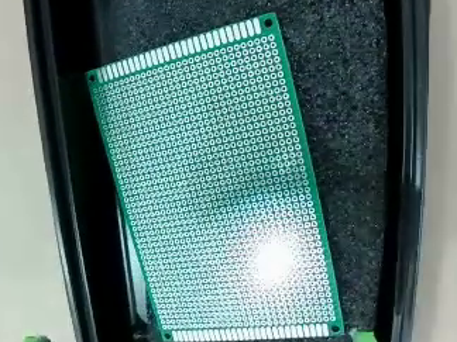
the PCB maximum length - 12.1 cm.
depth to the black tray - 18.7 cm.
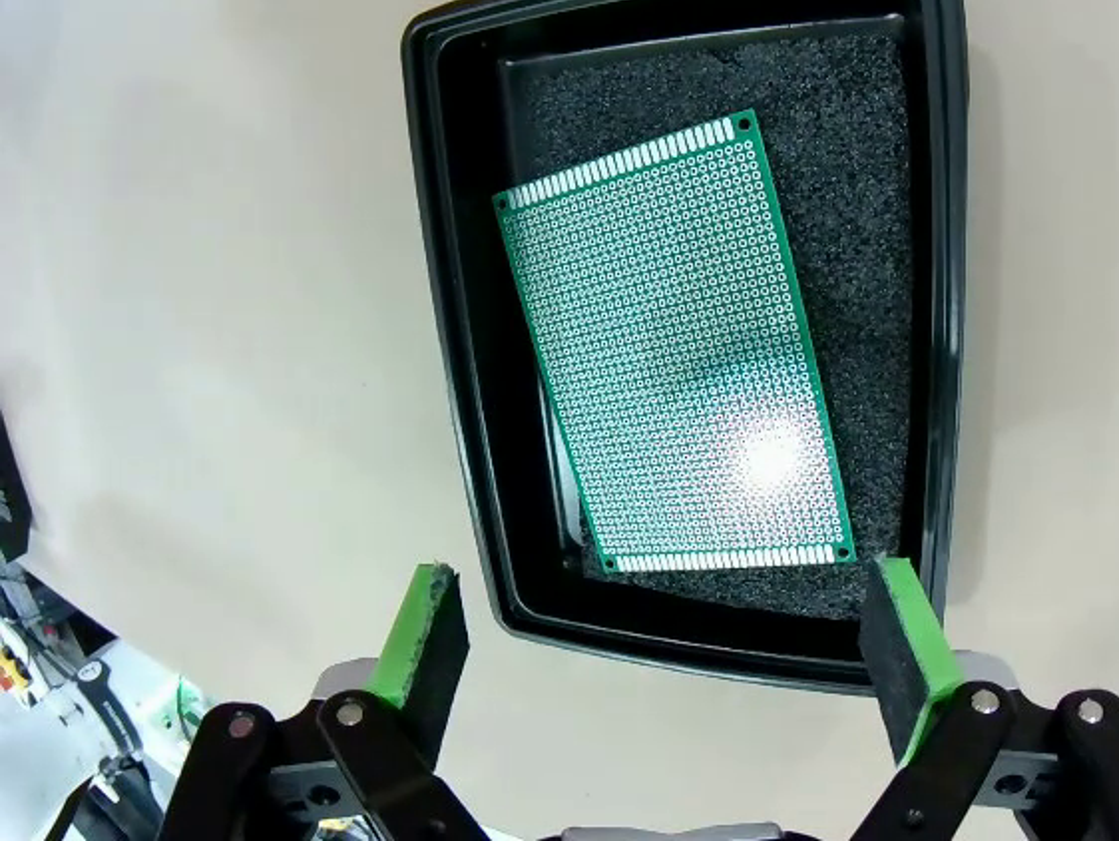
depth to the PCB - 19.1 cm.
